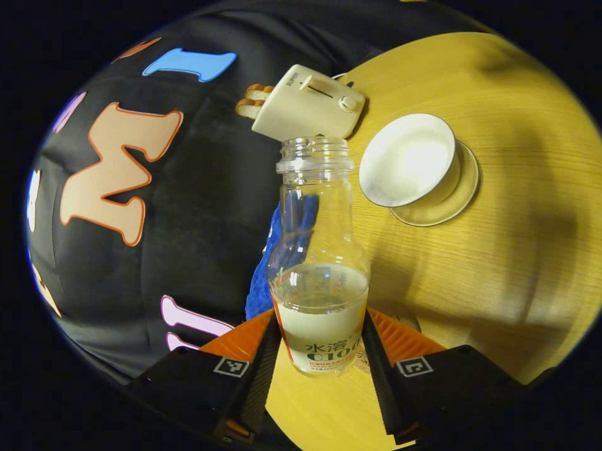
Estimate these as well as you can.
Say whether the spot at pixel (348, 378) sits closer to the lens than the spot at pixel (156, 279) does. (Y/N)
Y.
The spot at pixel (348, 378) is how far from the spot at pixel (332, 90) in m? No need to be exact.
0.43m
Depth reading at the spot at pixel (449, 322) in m? No need to be exact.
0.09m from the camera.
I need to know which is nearer the camera, the spot at pixel (226, 203) or the spot at pixel (325, 191).
The spot at pixel (325, 191), I think.
What's the z-distance of the spot at pixel (288, 98) from the camera in m? No need to be exact.
Looks like 0.24m.
